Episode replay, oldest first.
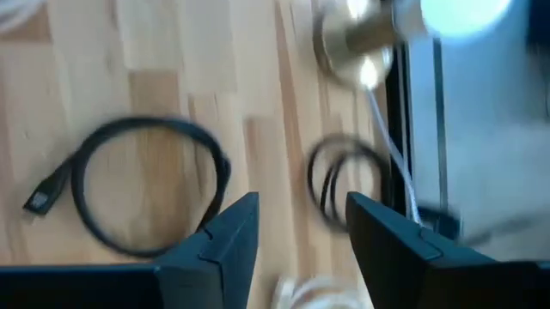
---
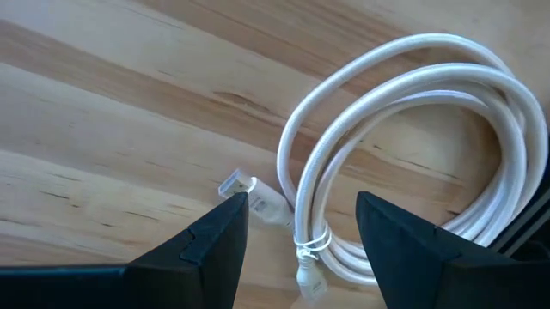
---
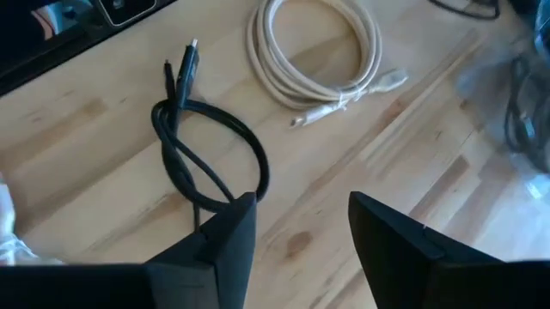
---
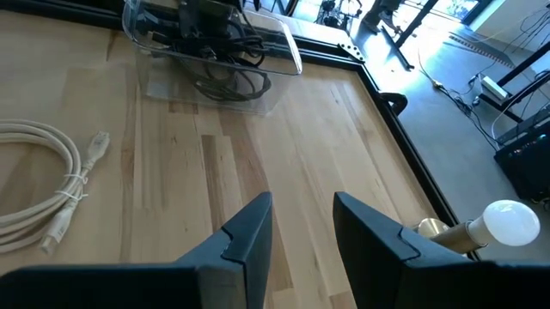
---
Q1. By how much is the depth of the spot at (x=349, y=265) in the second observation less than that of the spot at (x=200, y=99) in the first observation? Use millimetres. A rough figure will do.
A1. 49 mm.

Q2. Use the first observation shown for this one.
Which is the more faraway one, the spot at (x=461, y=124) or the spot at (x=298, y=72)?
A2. The spot at (x=461, y=124).

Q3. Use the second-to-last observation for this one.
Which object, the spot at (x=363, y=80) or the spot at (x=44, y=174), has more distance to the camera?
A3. The spot at (x=363, y=80).

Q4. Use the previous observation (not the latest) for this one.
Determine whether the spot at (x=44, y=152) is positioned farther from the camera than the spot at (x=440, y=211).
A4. No.

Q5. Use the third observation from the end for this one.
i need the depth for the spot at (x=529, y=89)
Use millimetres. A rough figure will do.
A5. 161 mm.

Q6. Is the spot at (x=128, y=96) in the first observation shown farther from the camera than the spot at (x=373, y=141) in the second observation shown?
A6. Yes.

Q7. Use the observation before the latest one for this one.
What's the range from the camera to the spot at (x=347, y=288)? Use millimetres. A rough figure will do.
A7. 275 mm.

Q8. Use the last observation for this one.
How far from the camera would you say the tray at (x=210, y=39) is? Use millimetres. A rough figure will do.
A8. 481 mm.

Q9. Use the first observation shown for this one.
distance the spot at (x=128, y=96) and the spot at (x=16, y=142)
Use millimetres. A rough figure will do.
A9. 79 mm.

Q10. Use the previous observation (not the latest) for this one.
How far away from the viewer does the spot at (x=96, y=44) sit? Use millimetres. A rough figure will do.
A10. 239 mm.

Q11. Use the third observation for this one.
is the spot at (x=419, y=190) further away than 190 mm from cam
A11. Yes.

